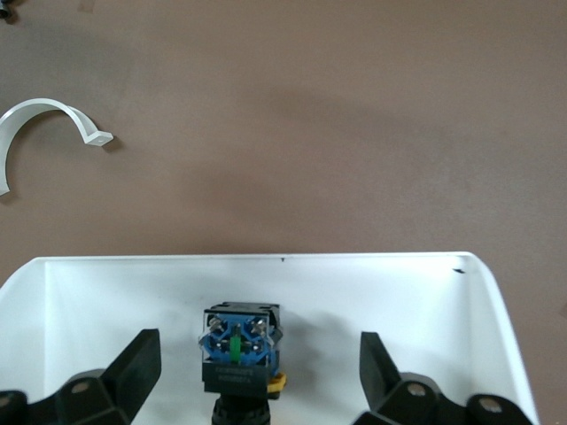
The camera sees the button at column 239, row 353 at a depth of 16.8 cm.
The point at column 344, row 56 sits 39.8 cm from the camera.
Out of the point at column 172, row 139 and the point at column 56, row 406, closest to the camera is the point at column 56, row 406.
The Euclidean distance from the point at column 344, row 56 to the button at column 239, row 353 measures 35.4 cm.
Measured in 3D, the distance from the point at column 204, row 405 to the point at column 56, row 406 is 12.2 cm.
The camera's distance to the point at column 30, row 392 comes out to 20.6 cm.
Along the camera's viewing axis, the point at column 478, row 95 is 37.2 cm out.
